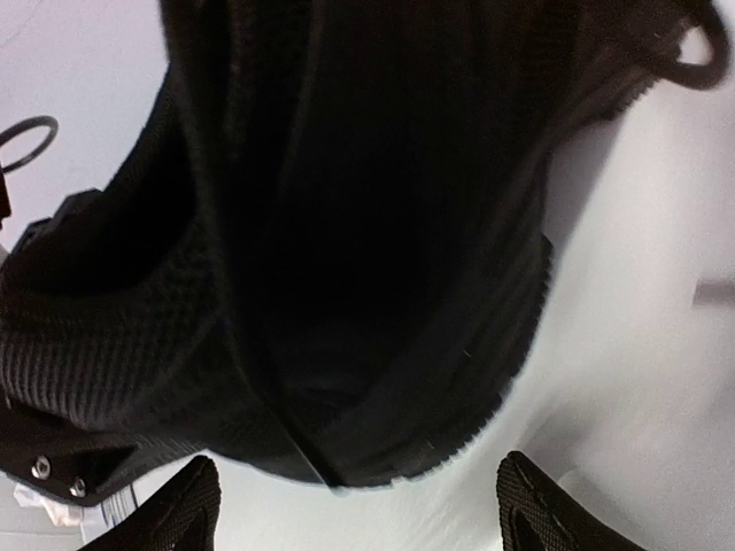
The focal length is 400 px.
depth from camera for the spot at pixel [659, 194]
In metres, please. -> Roughly 0.082 m.
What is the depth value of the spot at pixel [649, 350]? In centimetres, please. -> Roughly 7.9 cm from the viewpoint.
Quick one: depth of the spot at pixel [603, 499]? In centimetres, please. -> Estimated at 7.7 cm.
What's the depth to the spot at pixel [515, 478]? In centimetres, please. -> Its depth is about 8.2 cm.
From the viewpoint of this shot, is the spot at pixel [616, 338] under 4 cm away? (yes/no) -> no
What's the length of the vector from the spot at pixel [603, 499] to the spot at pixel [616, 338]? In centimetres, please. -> Somewhere around 4.3 cm.
